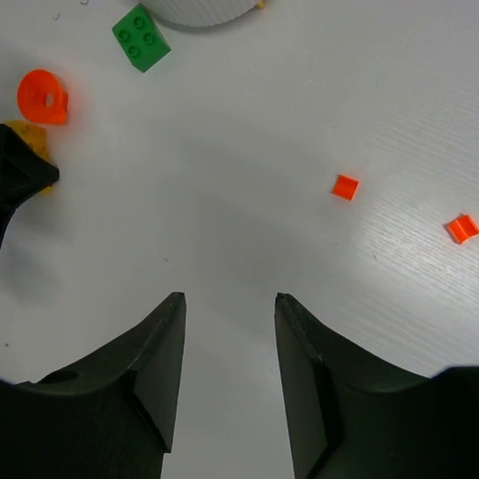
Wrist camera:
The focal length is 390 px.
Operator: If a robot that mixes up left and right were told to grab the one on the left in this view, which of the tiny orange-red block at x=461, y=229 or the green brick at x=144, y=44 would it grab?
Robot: the tiny orange-red block
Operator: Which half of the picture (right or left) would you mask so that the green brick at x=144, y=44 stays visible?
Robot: right
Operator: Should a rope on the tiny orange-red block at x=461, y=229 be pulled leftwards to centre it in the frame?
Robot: yes
